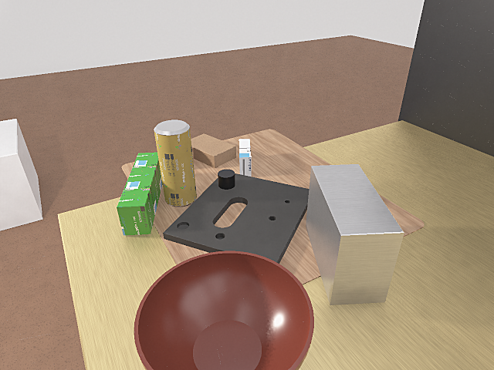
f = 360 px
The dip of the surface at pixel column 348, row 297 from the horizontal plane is 90 deg.
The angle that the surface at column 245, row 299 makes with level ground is 38 deg.
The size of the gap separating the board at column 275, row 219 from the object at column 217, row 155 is 4 cm.
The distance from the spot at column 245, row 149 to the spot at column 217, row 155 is 6 cm.
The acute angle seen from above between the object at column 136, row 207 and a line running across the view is 86 deg.
